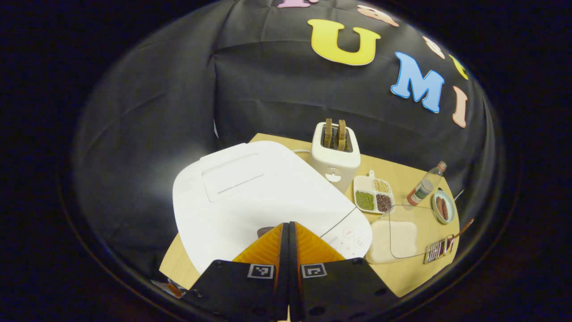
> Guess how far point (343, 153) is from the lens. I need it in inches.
14.3 inches
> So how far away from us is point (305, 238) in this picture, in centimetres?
10.5 centimetres
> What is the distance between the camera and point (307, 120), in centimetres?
73.1 centimetres
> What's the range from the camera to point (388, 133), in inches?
25.3 inches
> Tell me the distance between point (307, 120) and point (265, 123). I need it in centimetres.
24.5 centimetres
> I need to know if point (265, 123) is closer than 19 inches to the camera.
No
